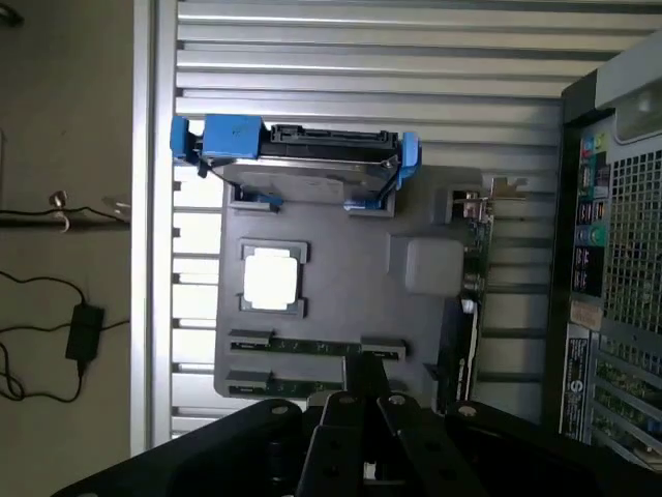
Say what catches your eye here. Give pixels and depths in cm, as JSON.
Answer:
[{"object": "grey holder", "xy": [342, 232], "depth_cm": 34.0}, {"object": "upright green expansion card", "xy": [471, 299], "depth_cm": 27.2}, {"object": "CPU", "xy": [273, 281], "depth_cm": 33.0}]

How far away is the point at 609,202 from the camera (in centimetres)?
28.4

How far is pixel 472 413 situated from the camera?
10.2 centimetres

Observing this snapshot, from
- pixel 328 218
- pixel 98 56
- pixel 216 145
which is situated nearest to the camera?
pixel 216 145

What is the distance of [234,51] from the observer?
0.347 m

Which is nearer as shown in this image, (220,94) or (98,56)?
(220,94)

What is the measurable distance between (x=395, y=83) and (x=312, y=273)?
177 millimetres

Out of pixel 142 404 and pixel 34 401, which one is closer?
pixel 142 404

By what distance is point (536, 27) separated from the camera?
0.341 meters

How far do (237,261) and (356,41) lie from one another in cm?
21.2

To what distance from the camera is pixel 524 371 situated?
35.3cm

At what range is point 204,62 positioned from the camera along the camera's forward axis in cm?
34.9

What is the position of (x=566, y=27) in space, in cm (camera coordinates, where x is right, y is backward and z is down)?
(20.0, -34.1, -19.1)

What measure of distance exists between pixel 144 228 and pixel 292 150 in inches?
8.63

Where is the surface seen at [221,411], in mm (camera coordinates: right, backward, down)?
(-96, -361, 141)

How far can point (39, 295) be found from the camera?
122.8 centimetres

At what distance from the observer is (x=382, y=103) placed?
0.346 metres

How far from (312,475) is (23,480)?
167.3 centimetres
